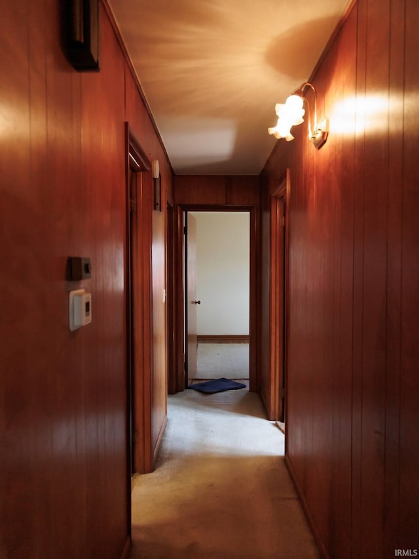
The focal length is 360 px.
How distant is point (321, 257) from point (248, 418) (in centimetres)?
210

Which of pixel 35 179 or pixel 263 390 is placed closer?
pixel 35 179

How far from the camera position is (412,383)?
36.1 inches

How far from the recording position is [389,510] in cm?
103

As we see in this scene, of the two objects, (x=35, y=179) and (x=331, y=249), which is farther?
(x=331, y=249)

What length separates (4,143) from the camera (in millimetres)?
690

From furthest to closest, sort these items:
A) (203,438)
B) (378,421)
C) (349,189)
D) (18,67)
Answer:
1. (203,438)
2. (349,189)
3. (378,421)
4. (18,67)

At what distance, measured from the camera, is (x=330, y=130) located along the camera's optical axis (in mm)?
1564

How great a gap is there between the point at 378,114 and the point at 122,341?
1.31m

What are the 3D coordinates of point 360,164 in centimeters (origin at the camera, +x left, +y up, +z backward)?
(-53, 40, -125)

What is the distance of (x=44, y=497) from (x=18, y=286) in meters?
0.52

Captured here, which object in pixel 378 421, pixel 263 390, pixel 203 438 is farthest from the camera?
pixel 263 390

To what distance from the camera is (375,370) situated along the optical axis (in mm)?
1122

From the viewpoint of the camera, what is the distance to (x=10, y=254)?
707 millimetres

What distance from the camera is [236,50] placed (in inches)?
63.9

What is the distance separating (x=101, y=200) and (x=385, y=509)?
1.36 m

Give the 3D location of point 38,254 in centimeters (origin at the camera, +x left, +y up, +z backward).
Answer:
(40, 6, -83)

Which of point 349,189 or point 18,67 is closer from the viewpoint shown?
point 18,67

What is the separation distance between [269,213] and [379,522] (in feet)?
8.74

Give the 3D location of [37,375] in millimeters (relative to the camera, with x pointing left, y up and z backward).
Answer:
(396, -220, -822)

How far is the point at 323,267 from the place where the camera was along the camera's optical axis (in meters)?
1.65

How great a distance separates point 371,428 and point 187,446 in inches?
74.9

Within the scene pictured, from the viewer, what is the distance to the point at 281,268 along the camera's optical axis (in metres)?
3.13
